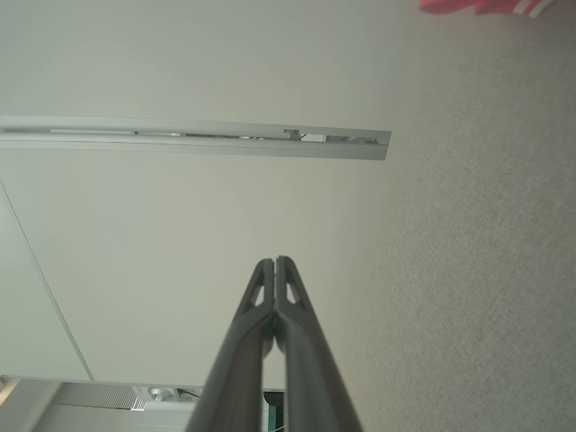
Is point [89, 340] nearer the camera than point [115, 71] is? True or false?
False.

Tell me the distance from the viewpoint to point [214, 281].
Roughly 37.0 in.

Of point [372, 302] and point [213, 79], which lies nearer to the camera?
Point [372, 302].

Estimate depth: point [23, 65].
Roughly 26.5 in.

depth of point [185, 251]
Roughly 35.1 in.

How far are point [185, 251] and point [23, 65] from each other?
Roughly 23.7 in.

